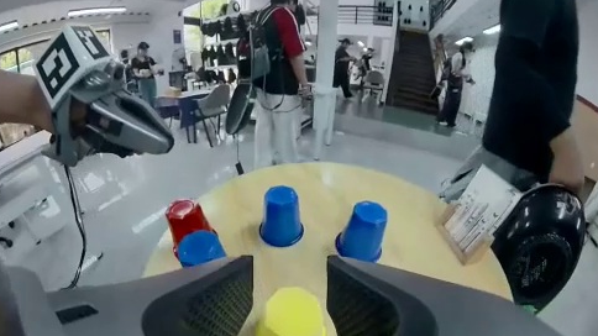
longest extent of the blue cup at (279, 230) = 0.094m
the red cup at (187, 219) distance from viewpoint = 0.228m
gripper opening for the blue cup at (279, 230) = 0.052m
